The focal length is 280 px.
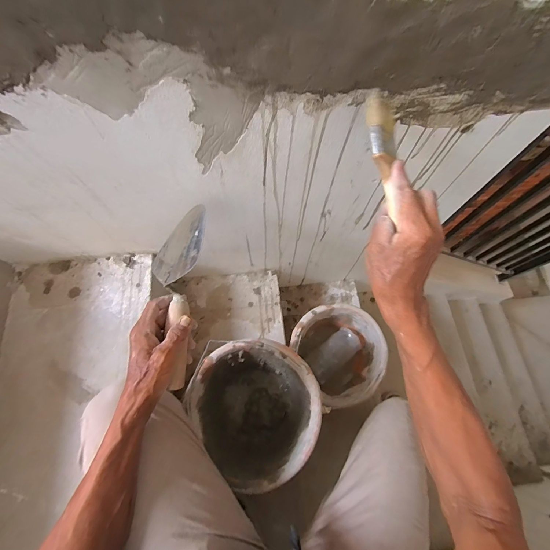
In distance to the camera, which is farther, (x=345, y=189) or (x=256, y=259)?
(x=256, y=259)

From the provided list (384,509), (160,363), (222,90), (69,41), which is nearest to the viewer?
(69,41)

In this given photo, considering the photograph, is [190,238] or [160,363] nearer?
[160,363]

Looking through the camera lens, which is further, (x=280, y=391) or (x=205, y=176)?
(x=280, y=391)

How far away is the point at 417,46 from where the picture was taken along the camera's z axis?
28.5cm

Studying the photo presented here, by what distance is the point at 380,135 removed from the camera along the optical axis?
29.7cm

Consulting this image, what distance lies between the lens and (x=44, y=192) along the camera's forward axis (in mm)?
423

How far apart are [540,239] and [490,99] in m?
0.966

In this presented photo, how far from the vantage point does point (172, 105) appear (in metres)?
0.316

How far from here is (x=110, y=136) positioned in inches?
13.53

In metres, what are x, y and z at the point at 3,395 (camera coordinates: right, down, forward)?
(-0.482, 0.215, 0.505)

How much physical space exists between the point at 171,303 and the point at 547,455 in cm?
193.7

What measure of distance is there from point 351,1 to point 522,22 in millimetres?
177

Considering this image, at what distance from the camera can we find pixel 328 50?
278 mm

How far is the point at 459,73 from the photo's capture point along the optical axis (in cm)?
31.7

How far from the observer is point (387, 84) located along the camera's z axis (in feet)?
1.053

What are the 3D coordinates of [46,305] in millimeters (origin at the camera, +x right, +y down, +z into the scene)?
(-459, 61, 569)

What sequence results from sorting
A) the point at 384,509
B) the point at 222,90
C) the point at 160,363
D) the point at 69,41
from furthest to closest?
the point at 384,509
the point at 160,363
the point at 222,90
the point at 69,41

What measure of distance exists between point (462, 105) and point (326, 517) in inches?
25.08

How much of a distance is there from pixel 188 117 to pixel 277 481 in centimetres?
56.3

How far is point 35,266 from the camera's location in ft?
1.984

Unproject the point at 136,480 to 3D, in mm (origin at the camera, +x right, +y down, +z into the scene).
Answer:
(-173, 258, 357)

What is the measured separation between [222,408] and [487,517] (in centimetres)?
49.9
